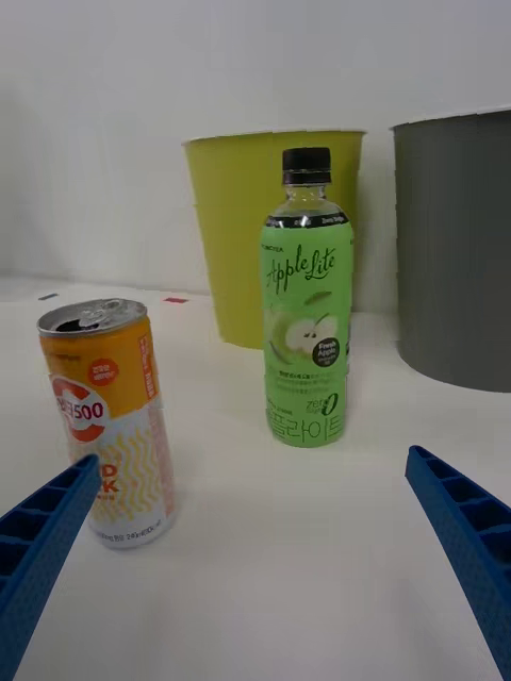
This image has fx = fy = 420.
[request] Where in the image can you see the green bottle? (Use 'null' if it's out of view.)
[reply] x=305, y=320
[request] How far is the spot at pixel x=153, y=512 from where the picture was taken? No need to be exact.
[reply] ~9 inches
[request] How far away from the viewer does the spot at pixel x=55, y=55 sit? No need to be exact.
[reply] ~26 inches
